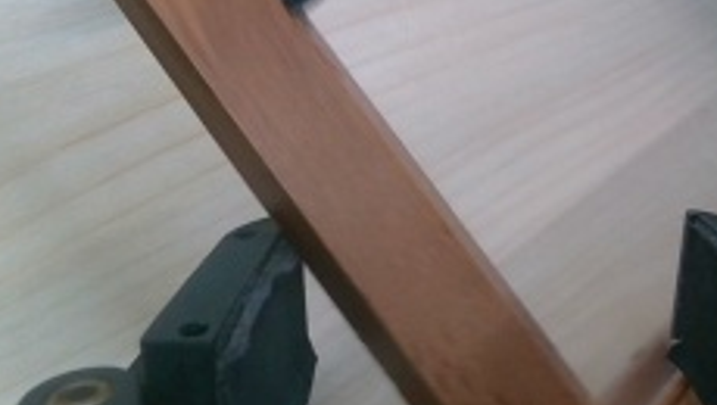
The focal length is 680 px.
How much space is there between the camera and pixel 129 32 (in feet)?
0.57

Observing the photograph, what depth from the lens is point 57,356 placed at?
0.416 ft

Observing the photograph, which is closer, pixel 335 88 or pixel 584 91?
pixel 335 88

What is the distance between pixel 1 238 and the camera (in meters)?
0.14

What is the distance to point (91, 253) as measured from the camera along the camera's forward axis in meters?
0.14

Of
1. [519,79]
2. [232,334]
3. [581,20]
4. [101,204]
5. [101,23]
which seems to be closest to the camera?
[232,334]

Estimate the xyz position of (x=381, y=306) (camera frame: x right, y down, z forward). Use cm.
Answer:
(0.3, 1.3, 8.4)

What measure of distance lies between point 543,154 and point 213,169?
9.3 cm

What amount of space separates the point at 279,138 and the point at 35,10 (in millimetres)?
111

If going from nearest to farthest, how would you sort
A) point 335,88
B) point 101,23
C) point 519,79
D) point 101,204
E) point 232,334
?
1. point 232,334
2. point 335,88
3. point 101,204
4. point 101,23
5. point 519,79

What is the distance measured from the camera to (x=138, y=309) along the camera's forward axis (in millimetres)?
135

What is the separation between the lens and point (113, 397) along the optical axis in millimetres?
67

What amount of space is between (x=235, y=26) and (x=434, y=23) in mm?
129

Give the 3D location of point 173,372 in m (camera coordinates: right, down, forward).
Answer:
(-0.018, 0.017, 0.069)

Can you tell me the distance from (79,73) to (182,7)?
0.08 metres

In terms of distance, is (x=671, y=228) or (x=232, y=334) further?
(x=671, y=228)

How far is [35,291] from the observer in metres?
0.13

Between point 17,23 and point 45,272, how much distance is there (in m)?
0.07

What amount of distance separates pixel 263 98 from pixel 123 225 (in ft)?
0.22

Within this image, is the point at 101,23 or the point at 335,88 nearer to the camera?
the point at 335,88

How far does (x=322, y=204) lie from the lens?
0.286 feet

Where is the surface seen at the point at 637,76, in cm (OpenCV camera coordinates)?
(9.8, -4.4, 22.7)

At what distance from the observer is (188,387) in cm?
6.9
